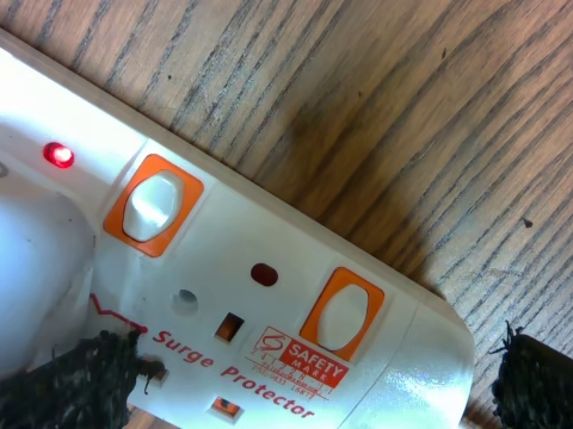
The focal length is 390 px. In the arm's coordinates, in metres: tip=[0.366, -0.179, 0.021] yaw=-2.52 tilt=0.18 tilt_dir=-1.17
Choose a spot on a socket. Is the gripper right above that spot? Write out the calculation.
Socket: at (275, 322)
Spot straight below the gripper: (317, 339)
Gap right in the image ≈ -0.012 m
Gap up in the image ≈ 0.005 m
Image right, in the arm's axes = (cos(yaw), sin(yaw)) = (cos(-2.52), sin(-2.52)) = (-0.813, -0.582)
Image up, in the arm's axes = (-sin(yaw), cos(yaw)) = (0.582, -0.813)
Move = gap right × image right + gap up × image up = -0.012 × (-0.813, -0.582) + 0.005 × (0.582, -0.813) = (0.013, 0.003) m
New position = tip + move = (0.366, -0.179) + (0.013, 0.003) = (0.379, -0.176) m
Length of the move = √(0.013² + 0.003²) = 0.013 m
Lined up (within 0.02 m)? 0.013 < 0.02, so yes
